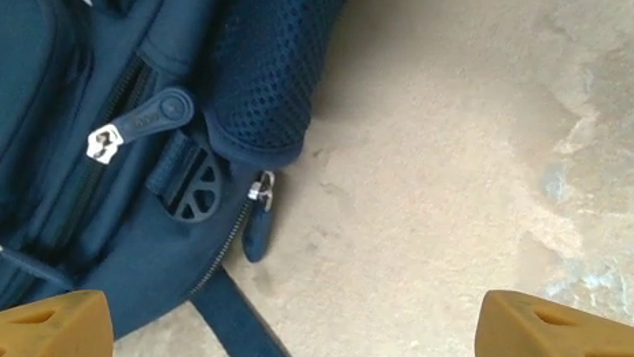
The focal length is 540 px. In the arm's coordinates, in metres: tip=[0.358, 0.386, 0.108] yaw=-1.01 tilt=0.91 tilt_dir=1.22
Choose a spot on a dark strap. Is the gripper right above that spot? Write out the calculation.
Dark strap: at (246, 346)
Spot straight below the gripper: (483, 281)
Offset right in the image ≈ -0.099 m
Offset up in the image ≈ -0.030 m
Image right, in the arm's axes = (cos(yaw), sin(yaw)) = (cos(-1.01), sin(-1.01)) = (0.532, -0.847)
Image up, in the arm's axes = (-sin(yaw), cos(yaw)) = (0.847, 0.532)
Move = offset right × image right + offset up × image up = -0.099 × (0.532, -0.847) + (-0.030) × (0.847, 0.532) = (-0.078, 0.068) m
Goal = tip + move = (0.358, 0.386) + (-0.078, 0.068) = (0.280, 0.454) m
Distance to move = √((-0.078)² + 0.068²) = 0.103 m
Lined up (within 0.02 m)? 0.103 ≥ 0.02, so no
